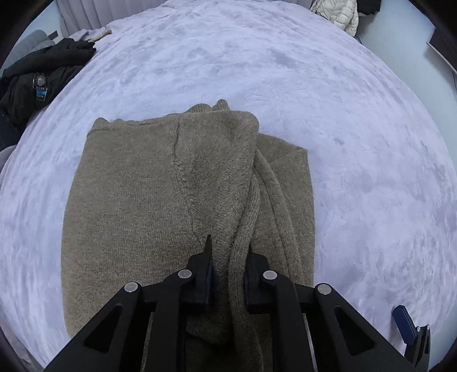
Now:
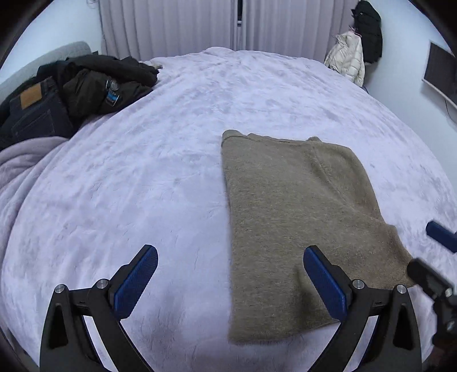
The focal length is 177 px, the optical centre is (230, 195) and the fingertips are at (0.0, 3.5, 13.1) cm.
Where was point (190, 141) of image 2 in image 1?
[81, 136]
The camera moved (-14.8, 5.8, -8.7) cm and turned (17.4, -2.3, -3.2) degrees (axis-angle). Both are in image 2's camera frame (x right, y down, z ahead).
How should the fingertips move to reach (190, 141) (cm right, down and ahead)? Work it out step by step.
Same point in image 1: (81, 136)
Lens distortion: too large to triangulate
Depth ≈ 30.6 cm
Right of the camera ≈ -7.2 cm
Down from the camera ≈ -9.8 cm
From the fingertips = (right, down, depth) − fingertips = (-7.2, -9.8, 30.6) − (0.0, 3.5, 13.1) = (-7.2, -13.3, 17.5) cm
Is that point where the fingertips would close? no
